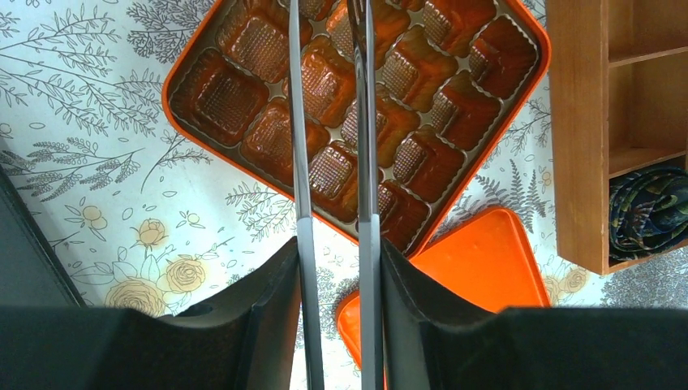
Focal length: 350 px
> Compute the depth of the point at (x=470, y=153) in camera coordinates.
238 millimetres, roughly.
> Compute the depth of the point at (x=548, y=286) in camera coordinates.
349 millimetres, roughly.
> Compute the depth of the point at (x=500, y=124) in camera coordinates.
234 millimetres, roughly.
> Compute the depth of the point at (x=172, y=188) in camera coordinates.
240 millimetres, roughly.
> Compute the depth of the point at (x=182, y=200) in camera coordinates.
243 millimetres, roughly.
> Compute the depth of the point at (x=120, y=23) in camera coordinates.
212 millimetres, roughly.
